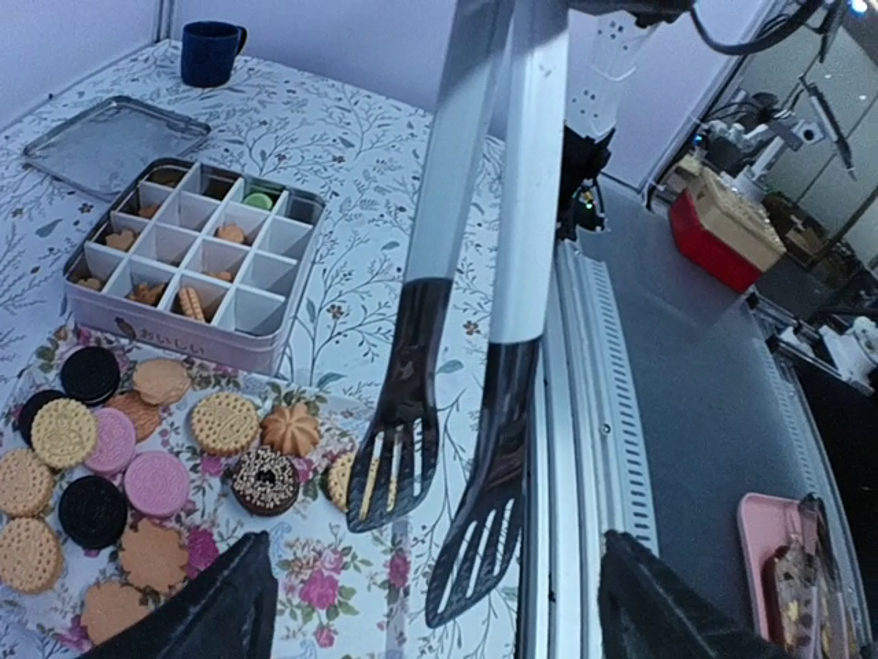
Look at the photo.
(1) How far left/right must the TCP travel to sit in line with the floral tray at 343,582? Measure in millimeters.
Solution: 58 millimeters to the left
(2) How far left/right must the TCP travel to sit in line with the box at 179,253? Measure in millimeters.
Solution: 212 millimeters to the left
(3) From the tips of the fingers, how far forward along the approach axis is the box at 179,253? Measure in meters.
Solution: roughly 0.274 meters
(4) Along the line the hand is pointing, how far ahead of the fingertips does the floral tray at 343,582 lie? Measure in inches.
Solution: roughly 4.1 inches
